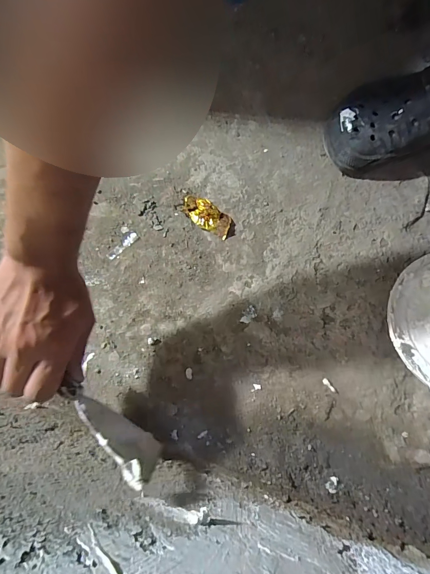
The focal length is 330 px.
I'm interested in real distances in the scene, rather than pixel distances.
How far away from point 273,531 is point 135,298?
291 mm

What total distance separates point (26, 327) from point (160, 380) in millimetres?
185

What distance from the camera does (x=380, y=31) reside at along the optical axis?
1.701 feet

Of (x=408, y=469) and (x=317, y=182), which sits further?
(x=317, y=182)

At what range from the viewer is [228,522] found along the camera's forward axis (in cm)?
27.2

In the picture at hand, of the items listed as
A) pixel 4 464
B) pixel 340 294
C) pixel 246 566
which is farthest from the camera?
pixel 340 294

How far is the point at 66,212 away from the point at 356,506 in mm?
440

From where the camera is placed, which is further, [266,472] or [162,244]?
[162,244]

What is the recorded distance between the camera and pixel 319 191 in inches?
18.44

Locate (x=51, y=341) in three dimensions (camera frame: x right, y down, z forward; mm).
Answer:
(-141, 47, 288)

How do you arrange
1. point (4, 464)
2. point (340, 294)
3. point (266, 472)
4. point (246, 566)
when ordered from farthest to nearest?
point (340, 294) → point (266, 472) → point (4, 464) → point (246, 566)

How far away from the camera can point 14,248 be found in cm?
28.0

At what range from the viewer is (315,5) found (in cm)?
54.9

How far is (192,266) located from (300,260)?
0.146 m

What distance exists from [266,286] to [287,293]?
29mm

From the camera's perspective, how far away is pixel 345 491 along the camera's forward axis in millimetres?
393

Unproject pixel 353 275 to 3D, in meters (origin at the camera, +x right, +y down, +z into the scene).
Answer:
(0.186, -0.016, 0.447)

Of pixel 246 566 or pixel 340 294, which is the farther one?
pixel 340 294

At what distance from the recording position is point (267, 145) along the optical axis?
0.484 meters

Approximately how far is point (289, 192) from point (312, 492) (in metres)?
0.381

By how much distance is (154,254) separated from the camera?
0.450 metres

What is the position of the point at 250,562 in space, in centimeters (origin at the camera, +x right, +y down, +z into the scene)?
(2.5, 19.1, 23.0)

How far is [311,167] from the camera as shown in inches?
18.78
